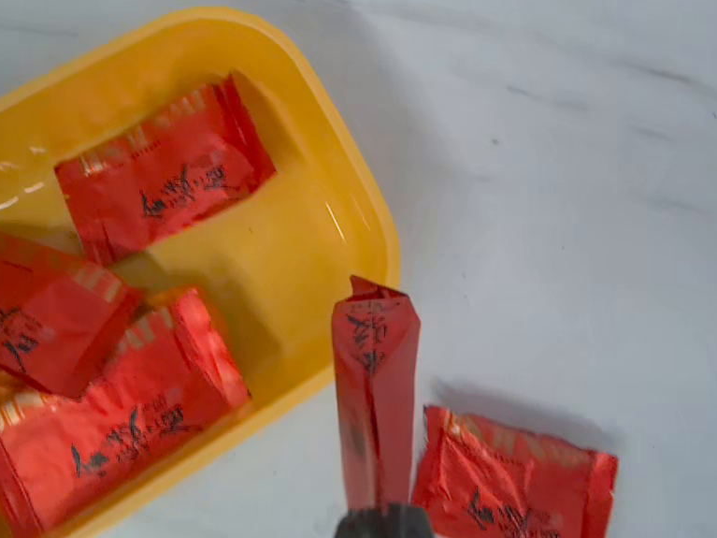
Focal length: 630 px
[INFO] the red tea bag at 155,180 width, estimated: 2.0 inches
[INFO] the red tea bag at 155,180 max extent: 3.7 inches
